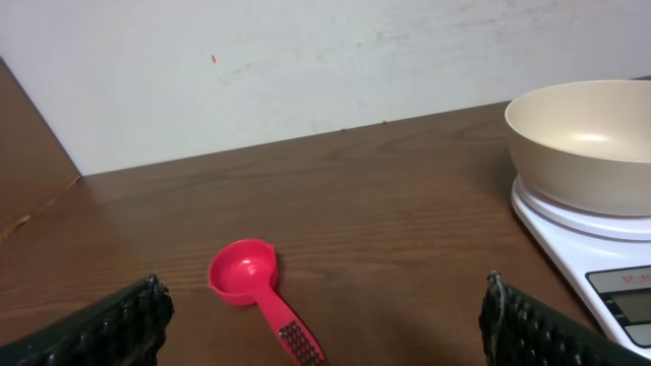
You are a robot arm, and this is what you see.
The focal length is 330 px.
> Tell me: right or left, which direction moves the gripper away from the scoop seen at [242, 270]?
Right.
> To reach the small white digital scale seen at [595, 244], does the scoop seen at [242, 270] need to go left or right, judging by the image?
Right.
